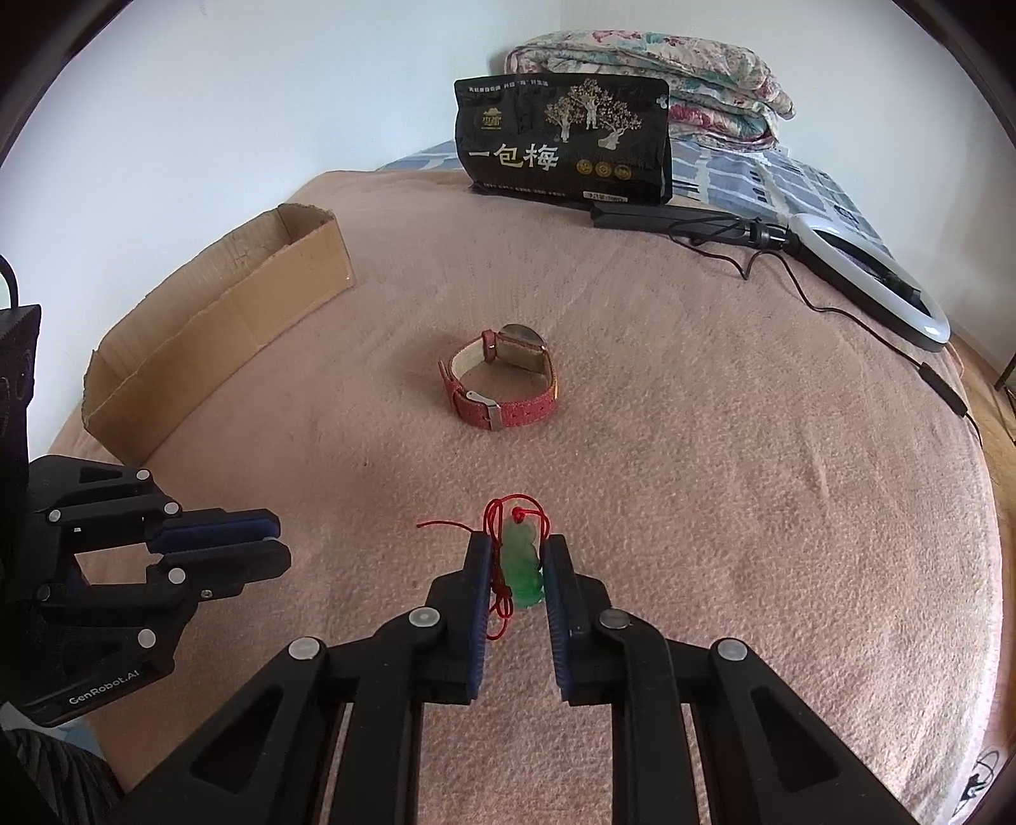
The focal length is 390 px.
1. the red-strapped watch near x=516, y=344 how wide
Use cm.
Probably around 5.6 centimeters.
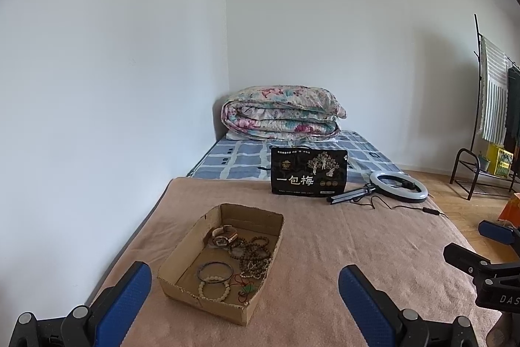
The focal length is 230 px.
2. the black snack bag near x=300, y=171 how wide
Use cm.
Probably around 14.5 centimeters.
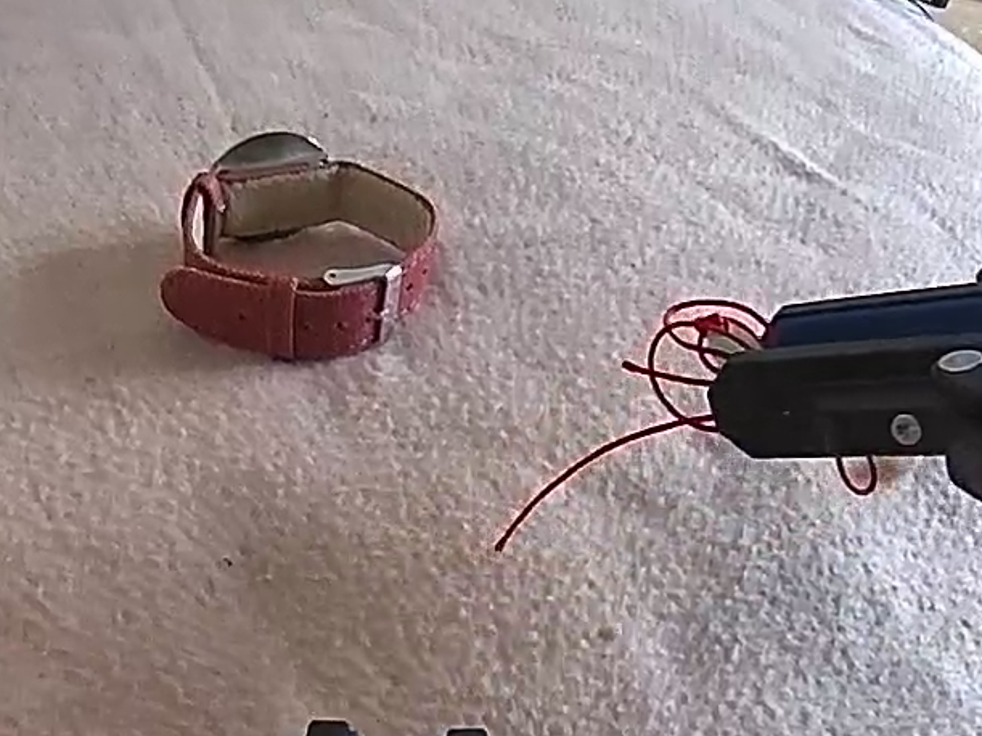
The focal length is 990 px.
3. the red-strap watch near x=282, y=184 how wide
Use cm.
Probably around 5.8 centimeters.
